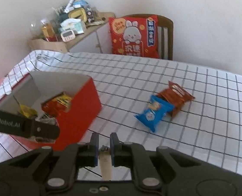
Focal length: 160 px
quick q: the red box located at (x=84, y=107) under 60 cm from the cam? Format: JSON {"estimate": true}
